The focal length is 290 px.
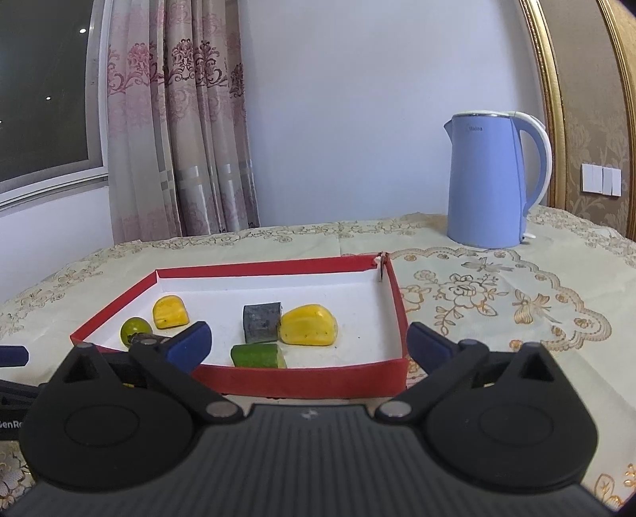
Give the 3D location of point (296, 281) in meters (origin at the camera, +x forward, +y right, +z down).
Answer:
(0.363, -0.014, 0.037)

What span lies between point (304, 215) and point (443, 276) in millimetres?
1007

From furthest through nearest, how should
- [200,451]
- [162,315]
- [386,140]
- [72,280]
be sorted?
[386,140]
[72,280]
[162,315]
[200,451]

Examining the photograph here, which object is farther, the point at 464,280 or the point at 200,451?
the point at 464,280

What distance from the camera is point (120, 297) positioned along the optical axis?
1.020 ft

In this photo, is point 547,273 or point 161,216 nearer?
point 547,273

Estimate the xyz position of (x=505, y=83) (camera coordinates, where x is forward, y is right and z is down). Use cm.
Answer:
(73.5, 68.5, -58.6)

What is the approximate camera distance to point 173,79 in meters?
0.835

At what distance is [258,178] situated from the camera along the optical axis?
1.382m

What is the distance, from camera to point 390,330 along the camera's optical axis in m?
0.251

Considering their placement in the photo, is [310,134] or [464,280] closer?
[464,280]

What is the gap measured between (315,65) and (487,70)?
70.5 cm

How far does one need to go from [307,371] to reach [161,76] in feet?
3.538

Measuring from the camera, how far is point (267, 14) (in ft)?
3.547

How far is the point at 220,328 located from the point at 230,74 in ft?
4.136

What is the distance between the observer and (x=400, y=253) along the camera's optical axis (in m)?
0.447

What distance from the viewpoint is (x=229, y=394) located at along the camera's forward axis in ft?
0.657

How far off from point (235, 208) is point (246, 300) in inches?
35.22

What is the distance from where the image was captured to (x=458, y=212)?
18.40 inches

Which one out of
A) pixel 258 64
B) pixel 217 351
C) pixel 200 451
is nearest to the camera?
pixel 200 451

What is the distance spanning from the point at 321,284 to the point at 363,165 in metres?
0.890

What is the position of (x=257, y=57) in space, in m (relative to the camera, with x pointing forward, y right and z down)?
(1.185, -0.241, -0.928)

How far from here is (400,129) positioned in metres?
1.016
